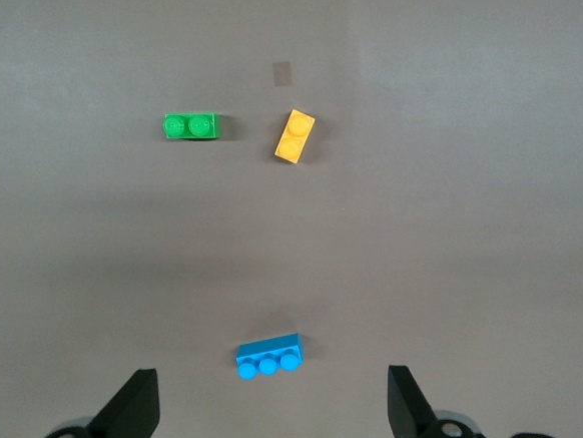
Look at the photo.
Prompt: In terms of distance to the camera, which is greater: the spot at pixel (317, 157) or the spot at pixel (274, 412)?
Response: spot at pixel (274, 412)

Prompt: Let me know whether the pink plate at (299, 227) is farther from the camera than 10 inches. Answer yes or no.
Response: Not in this picture

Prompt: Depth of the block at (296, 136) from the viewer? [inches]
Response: 19.5

